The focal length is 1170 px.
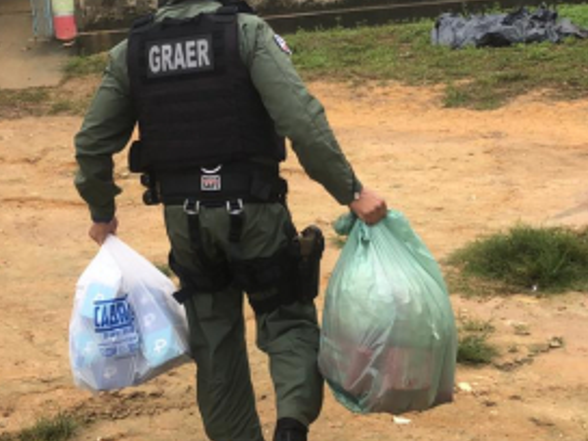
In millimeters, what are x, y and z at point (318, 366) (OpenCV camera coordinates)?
(70, 410, 3280)

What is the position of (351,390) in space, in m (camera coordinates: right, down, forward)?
(0.15, 0.46, 3.16)

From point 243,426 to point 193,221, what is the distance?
2.09 ft

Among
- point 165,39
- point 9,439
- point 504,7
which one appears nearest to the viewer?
point 165,39

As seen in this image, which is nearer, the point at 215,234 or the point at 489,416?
the point at 215,234

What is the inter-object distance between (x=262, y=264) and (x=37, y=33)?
11012mm

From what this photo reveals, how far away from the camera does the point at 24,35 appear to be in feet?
45.3

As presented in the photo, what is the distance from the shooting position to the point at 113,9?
13570 mm

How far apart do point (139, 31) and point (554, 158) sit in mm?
4919

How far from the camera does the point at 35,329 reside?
5.12 metres

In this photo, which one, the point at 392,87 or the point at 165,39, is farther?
the point at 392,87

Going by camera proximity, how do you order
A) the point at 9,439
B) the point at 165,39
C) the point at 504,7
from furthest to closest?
1. the point at 504,7
2. the point at 9,439
3. the point at 165,39

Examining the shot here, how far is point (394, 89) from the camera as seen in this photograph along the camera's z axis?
10.4 metres

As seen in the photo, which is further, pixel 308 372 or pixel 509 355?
pixel 509 355

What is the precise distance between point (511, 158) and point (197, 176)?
483 cm

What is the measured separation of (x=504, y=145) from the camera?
26.8 feet

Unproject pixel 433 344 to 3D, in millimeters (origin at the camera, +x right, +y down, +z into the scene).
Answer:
(372, 331, 3116)

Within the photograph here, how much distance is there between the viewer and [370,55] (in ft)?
38.2

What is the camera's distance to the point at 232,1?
3367 millimetres

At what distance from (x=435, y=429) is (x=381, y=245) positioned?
3.20 feet

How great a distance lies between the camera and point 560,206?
21.6 ft

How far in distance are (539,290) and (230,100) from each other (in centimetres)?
246

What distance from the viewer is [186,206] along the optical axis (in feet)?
10.8
